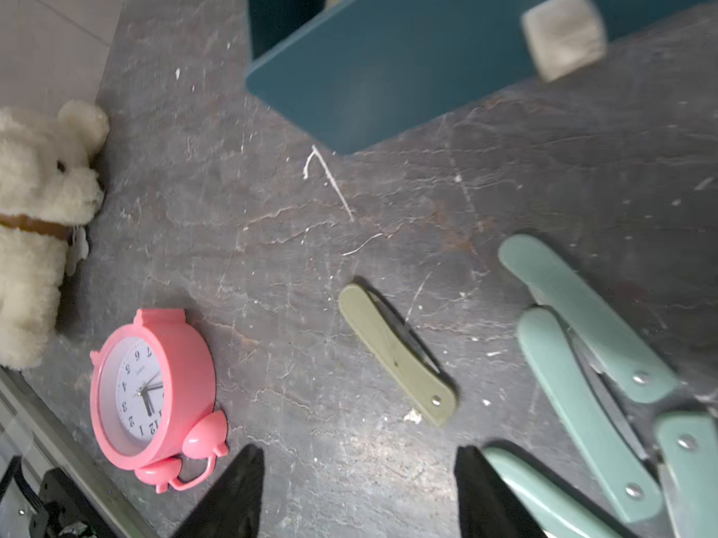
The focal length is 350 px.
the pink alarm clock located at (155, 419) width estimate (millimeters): 107
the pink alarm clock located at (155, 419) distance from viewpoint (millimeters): 277
